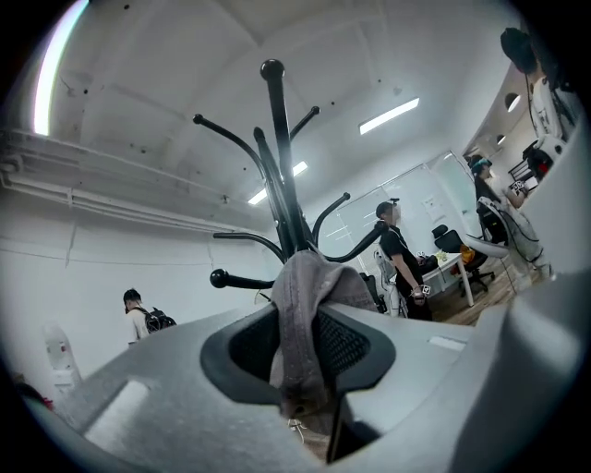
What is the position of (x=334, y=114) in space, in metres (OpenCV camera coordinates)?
(0.755, -2.336, 2.146)

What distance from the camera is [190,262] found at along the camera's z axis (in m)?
2.235

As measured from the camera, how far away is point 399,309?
1.082 meters

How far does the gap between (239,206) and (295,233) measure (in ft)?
11.693

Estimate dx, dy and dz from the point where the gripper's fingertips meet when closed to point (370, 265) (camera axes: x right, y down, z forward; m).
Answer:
(1.538, 0.588, 2.523)

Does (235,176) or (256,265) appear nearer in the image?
(235,176)

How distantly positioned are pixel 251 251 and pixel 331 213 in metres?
2.312

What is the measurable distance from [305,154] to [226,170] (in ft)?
5.786

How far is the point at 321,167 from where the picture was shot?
327.3 cm

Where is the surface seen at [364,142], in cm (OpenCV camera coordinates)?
(161.9, -217.3, 274.7)

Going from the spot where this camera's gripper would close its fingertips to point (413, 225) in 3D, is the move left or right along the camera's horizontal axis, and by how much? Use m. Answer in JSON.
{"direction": "right", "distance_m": 2.342}

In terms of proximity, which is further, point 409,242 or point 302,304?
point 409,242

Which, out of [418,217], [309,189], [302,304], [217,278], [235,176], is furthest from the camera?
[309,189]

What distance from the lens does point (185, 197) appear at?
2372 mm

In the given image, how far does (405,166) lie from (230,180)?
402.8cm

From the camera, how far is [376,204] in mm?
2710

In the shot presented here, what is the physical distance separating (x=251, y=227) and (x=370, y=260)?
3103 mm

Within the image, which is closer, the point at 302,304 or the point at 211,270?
the point at 302,304

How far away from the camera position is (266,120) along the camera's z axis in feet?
6.644

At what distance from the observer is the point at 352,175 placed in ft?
9.937

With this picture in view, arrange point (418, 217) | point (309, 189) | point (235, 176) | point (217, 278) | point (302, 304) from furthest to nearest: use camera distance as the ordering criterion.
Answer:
point (309, 189)
point (235, 176)
point (418, 217)
point (217, 278)
point (302, 304)

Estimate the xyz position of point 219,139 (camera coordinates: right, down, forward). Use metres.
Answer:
(-1.364, -1.694, 2.025)

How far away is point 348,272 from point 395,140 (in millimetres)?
4112

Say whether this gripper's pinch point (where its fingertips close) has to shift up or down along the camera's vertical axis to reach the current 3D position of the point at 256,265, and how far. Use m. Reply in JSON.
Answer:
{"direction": "down", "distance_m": 0.780}

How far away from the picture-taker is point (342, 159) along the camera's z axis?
3.099 m

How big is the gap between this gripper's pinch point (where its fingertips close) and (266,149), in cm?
32.3

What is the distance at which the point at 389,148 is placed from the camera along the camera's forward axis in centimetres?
264.9
